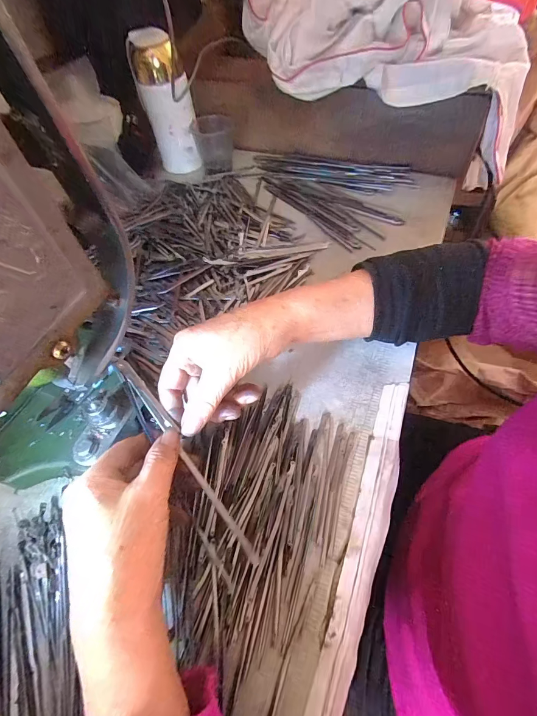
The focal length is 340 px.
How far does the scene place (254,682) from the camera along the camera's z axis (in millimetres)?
209

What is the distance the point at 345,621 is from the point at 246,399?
16.1cm

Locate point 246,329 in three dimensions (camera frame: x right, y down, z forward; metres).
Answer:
(-0.016, -0.021, 0.247)

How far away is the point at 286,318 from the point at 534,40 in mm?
1502

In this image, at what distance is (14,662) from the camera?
0.726 feet

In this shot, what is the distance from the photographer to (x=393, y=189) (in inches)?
18.67

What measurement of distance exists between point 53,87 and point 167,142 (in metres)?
0.14

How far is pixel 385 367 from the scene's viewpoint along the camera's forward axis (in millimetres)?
326

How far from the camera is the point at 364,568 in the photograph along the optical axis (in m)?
0.24

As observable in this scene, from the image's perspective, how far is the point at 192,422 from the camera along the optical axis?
25.2cm

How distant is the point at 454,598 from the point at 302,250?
360 millimetres

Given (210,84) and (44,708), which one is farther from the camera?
(210,84)

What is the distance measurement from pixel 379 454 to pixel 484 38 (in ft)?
1.76

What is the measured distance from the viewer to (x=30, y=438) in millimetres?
287

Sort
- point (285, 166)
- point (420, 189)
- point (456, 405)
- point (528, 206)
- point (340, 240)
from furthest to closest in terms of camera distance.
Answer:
point (528, 206) → point (456, 405) → point (285, 166) → point (420, 189) → point (340, 240)

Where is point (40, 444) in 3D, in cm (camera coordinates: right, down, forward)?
(-19.1, 7.2, 28.4)

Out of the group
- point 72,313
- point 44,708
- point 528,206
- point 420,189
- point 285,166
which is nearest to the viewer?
point 72,313

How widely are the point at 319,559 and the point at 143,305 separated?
29.4 centimetres

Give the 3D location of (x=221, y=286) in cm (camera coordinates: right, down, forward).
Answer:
(-5.3, -8.1, 38.4)

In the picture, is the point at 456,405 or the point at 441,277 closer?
the point at 441,277

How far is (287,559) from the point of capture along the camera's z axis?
24.3 cm

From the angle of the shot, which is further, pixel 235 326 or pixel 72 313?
pixel 235 326

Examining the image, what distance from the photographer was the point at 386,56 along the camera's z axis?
1.384 ft
